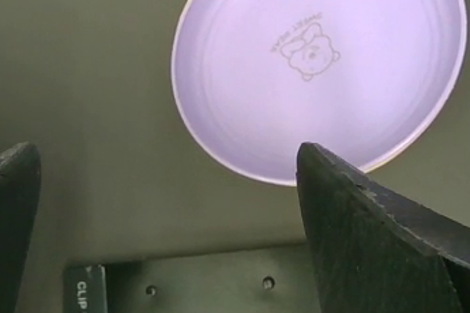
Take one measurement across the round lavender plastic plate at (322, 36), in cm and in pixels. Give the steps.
Physical size ≈ 19.8 cm
Edges: (171, 72), (466, 17)
Size in the image = √((466 - 171)² + (72 - 17)²) = 300 px
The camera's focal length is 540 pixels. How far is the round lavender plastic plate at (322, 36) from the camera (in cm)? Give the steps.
Distance = focal length × physical size / size in the image = 540 × 19.8 / 300 = 35.6 cm
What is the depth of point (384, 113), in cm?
33.9
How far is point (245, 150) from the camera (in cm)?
36.6
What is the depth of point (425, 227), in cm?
8.8
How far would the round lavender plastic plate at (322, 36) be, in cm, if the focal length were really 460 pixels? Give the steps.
Distance = focal length × physical size / size in the image = 460 × 19.8 / 300 = 30.4 cm
